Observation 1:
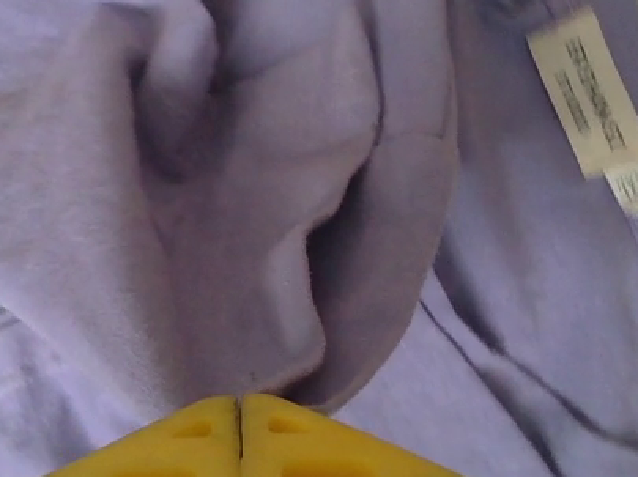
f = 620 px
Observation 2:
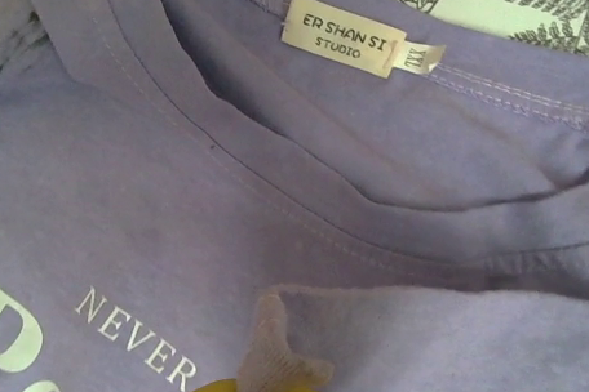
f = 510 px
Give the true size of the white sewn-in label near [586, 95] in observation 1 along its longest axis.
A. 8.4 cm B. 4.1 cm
B.
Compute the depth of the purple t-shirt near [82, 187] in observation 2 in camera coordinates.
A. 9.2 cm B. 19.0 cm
B.
